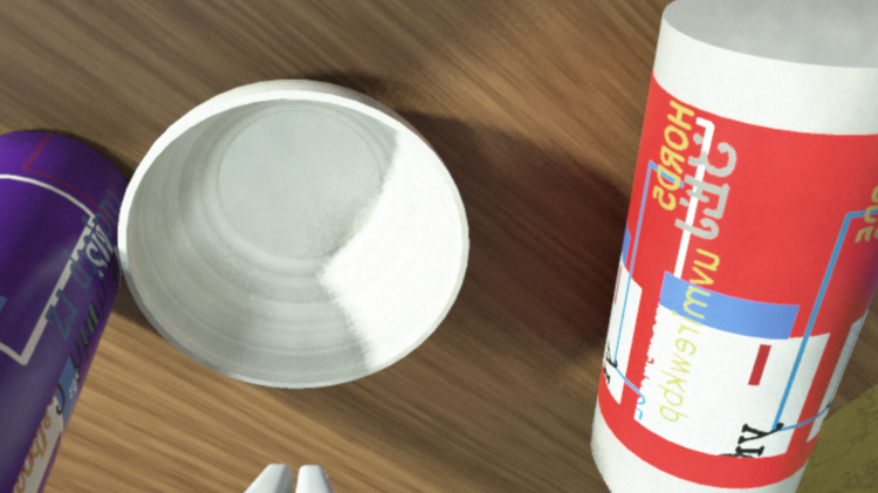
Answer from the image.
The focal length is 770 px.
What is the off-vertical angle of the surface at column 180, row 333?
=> 5°
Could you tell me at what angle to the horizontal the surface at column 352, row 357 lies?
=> 81°
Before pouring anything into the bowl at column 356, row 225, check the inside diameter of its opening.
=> 8.7 cm
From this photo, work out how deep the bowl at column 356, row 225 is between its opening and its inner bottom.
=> 4.1 cm
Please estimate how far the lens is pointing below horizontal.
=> 58°
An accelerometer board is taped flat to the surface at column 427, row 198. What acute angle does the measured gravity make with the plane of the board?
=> 28°
